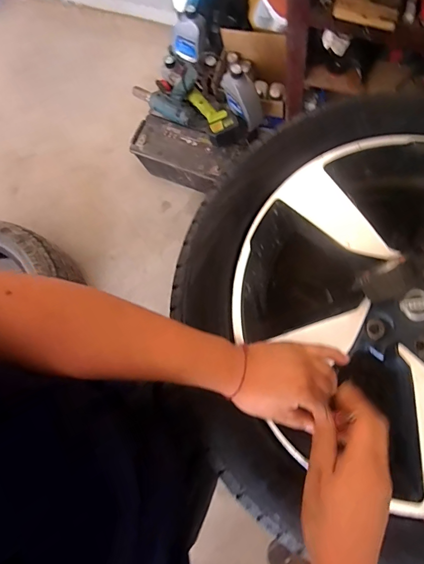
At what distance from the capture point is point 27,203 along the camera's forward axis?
175.6 cm

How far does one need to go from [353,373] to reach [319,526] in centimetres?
39.4

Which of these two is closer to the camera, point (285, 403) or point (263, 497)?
point (285, 403)

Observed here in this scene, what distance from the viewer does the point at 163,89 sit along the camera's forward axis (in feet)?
4.365

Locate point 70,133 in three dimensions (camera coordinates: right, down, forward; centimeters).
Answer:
(-61.7, -69.3, 174.3)

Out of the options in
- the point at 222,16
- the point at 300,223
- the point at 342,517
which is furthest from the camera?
the point at 222,16

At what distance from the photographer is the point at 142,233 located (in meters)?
1.609

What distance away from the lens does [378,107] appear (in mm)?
473

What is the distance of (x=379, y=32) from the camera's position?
81.1 cm

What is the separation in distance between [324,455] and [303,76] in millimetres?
1130

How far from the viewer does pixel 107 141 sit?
5.466 ft

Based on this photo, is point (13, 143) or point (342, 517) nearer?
point (342, 517)

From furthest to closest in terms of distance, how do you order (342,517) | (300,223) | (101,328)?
(300,223) → (101,328) → (342,517)

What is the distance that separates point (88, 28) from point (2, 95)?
1.669ft

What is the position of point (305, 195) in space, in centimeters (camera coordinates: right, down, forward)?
(13.8, -12.4, 48.6)

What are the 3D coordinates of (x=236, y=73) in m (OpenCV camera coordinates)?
(0.090, -0.663, 1.087)

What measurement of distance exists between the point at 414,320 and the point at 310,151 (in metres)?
0.276

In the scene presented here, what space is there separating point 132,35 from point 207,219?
166.6 cm

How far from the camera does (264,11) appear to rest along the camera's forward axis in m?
1.163

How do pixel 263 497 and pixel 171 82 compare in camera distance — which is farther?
pixel 171 82

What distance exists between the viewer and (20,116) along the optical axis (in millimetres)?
1783

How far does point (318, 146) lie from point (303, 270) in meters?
0.277

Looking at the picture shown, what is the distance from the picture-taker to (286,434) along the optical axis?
43.1cm
